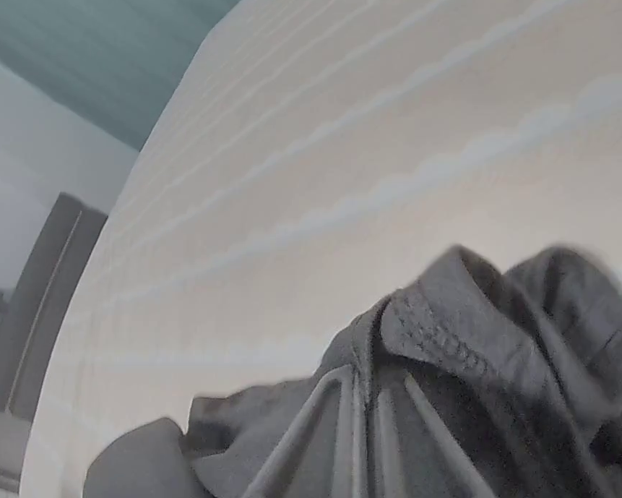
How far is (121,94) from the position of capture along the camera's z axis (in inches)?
73.93

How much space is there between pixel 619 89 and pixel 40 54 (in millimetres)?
2431

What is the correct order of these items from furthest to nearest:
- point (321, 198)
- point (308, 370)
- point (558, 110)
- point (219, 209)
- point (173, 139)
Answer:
point (173, 139)
point (219, 209)
point (321, 198)
point (308, 370)
point (558, 110)

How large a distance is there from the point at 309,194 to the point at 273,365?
0.11 m

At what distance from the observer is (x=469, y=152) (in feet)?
0.52

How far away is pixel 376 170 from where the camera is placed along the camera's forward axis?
8.02 inches

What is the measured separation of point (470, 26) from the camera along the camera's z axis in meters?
0.19

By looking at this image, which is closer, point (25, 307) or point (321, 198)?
point (321, 198)

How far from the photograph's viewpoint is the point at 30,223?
1899mm

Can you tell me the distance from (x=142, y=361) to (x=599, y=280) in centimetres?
35.8

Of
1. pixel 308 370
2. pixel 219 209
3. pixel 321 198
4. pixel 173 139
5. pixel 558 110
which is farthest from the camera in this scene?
pixel 173 139

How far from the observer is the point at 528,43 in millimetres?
152

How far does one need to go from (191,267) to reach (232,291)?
89 millimetres

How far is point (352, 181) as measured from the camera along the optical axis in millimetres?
216

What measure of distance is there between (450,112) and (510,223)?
0.08 metres

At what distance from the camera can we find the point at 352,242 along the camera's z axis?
19.6 cm

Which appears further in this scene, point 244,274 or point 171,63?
point 171,63

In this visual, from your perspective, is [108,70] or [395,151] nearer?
[395,151]

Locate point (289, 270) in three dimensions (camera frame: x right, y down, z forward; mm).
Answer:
(-13, 13, 227)

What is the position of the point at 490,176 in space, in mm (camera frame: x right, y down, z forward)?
(76, -29, 146)

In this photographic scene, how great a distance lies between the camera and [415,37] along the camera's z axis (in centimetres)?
22.9

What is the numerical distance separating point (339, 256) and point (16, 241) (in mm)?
2334

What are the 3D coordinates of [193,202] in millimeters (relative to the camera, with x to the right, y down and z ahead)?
(-131, -49, 412)
